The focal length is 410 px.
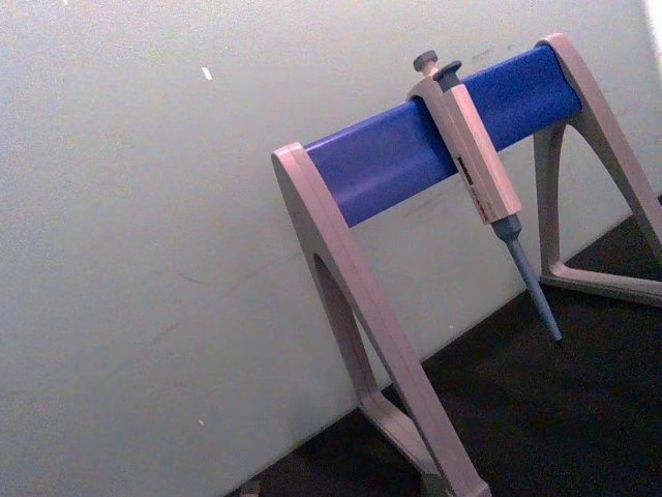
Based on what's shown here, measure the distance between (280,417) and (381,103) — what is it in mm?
334

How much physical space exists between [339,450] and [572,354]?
20.9cm

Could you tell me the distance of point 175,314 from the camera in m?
0.37

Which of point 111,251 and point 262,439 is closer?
point 111,251

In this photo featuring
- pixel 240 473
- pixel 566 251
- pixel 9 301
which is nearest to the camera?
pixel 9 301

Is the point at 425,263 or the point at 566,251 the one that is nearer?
the point at 425,263

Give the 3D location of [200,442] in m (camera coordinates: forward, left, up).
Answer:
(0.401, 0.131, -0.198)

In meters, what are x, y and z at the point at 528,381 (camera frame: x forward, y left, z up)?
(0.316, -0.153, -0.109)

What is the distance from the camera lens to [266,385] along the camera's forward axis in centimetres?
41.2

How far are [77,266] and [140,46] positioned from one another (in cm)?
18.3

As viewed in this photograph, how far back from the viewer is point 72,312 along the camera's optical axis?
0.34 metres

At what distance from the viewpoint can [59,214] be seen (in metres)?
0.32

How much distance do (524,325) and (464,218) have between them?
0.419ft

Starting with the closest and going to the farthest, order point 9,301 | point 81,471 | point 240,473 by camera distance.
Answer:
point 9,301 < point 81,471 < point 240,473

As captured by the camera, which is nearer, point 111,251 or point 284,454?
point 111,251

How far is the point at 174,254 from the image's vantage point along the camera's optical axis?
0.35m

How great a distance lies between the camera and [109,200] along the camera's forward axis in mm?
329

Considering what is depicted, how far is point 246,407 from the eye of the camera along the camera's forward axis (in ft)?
1.34

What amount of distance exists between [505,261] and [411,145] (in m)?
0.31

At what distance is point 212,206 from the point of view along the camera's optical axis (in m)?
0.36

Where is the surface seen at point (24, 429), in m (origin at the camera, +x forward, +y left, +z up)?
(0.344, 0.263, -0.159)

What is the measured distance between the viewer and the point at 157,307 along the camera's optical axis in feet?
1.18

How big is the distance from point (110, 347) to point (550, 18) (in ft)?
1.79
